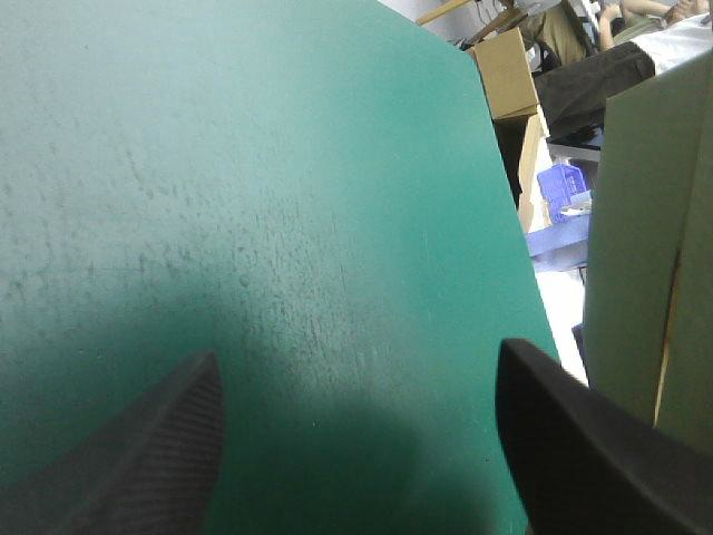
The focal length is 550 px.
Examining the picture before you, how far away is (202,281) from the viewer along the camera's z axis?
37.6cm

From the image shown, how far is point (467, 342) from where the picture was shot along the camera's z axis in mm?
641

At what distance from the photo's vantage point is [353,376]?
46.8 cm

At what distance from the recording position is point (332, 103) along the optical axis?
570mm

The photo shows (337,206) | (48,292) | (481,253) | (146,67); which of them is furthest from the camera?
(481,253)

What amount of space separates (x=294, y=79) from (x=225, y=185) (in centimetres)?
16.3

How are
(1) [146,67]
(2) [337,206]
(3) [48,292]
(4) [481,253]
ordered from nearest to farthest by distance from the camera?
(3) [48,292] < (1) [146,67] < (2) [337,206] < (4) [481,253]

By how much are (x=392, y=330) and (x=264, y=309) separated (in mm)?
162

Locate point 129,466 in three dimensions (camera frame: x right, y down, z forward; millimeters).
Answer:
(-30, 31, 75)

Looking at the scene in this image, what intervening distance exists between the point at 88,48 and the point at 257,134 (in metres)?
0.142

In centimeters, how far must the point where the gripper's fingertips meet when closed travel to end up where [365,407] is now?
36.5

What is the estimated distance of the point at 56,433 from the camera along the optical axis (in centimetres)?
28.1

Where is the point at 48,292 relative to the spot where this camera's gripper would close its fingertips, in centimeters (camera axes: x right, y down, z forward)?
(-16.4, -0.3, 17.8)

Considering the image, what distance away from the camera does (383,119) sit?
64.6cm

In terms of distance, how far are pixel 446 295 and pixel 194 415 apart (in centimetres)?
55.2

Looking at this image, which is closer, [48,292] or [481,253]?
[48,292]

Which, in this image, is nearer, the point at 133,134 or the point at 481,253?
the point at 133,134

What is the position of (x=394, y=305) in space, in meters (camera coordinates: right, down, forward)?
(0.042, 0.066, 0.547)

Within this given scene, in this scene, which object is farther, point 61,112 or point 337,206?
point 337,206

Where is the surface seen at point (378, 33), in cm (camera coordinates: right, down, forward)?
(3.3, -26.3, 70.4)

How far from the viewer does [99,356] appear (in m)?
0.309

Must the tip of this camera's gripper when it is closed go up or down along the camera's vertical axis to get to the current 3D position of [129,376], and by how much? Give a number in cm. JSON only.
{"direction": "down", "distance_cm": 4.6}

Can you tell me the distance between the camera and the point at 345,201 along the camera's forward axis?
0.535 meters

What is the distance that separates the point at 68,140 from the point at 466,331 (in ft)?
1.533

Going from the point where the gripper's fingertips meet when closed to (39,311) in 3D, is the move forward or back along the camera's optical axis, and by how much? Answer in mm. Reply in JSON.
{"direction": "forward", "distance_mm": 172}

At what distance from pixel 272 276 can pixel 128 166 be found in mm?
132

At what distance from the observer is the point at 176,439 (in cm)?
9.3
